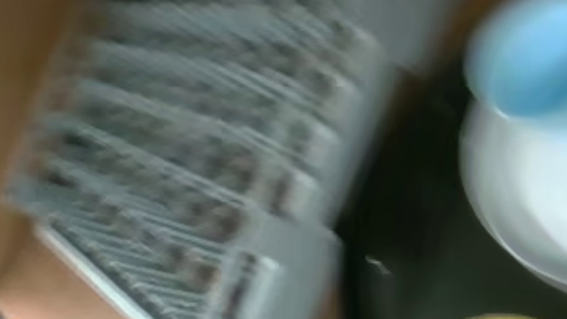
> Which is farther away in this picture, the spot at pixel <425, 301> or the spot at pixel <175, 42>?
spot at pixel <175, 42>
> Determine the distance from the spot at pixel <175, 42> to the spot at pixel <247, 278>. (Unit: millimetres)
348
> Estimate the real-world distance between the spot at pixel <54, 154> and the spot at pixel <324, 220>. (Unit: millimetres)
449
